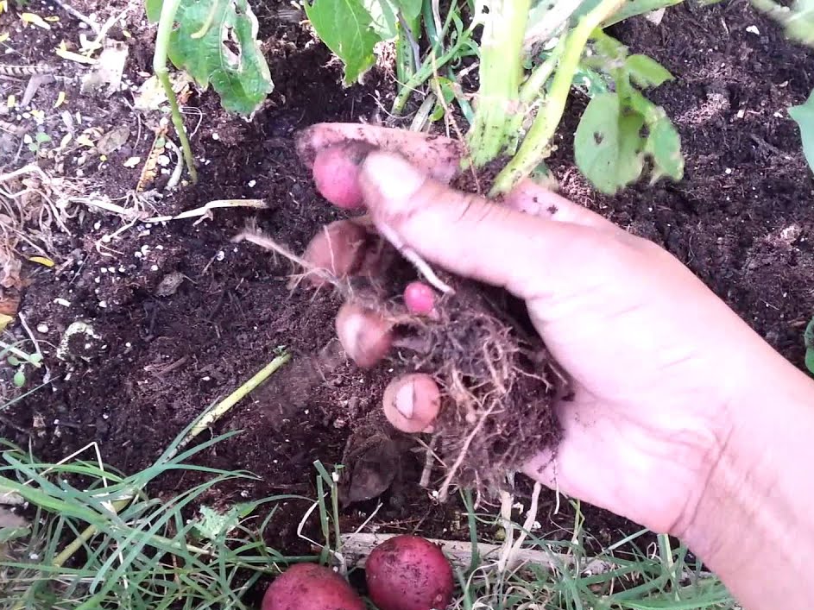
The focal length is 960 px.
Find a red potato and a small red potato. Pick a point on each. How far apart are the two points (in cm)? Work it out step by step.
Red potato: pixel (341, 173), depth ≈ 28.1 cm
Small red potato: pixel (337, 250), depth ≈ 30.2 cm
Offset in the image plane ≈ 2.1 cm
Depth offset = 30.2 − 28.1 = 2.1 cm
Straight-line distance = √(offset in the image plane² + depth offset²) = √(2.1² + 2.1²) = 3.0 cm
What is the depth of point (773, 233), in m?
0.368
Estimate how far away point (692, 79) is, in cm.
37.6
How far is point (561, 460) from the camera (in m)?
0.316
